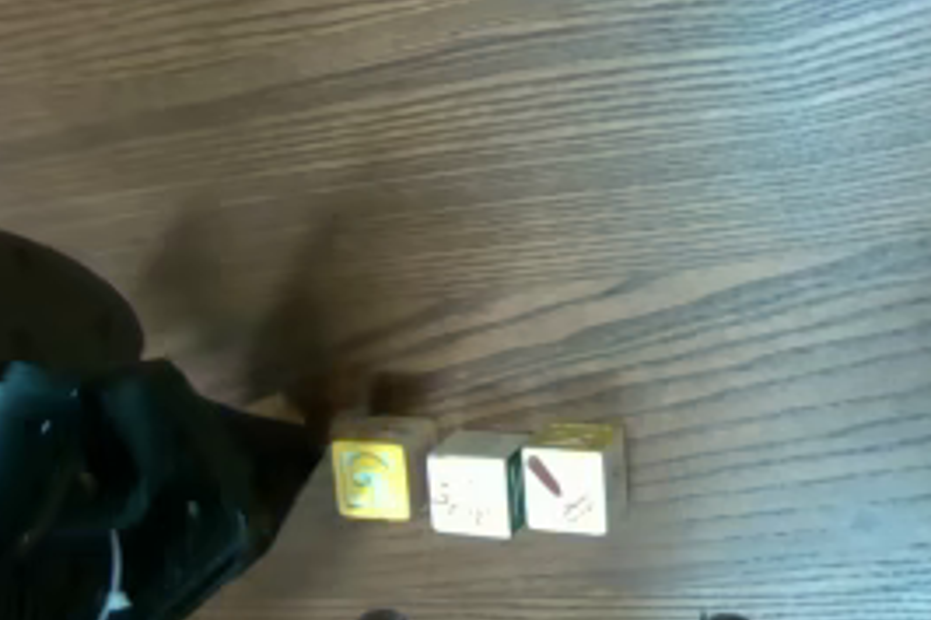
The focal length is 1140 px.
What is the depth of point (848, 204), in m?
0.38
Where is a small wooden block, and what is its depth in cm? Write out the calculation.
Location: (383, 443)
Edges: (383, 418), (383, 520)
Apparent span = 520 - 418 = 102 px
Actual span ≈ 3.8 cm
Distance = focal length * actual span / apparent span = 1140 * 3.8 / 102 = 42.5 cm
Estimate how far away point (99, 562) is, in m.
0.32
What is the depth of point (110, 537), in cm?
32.3
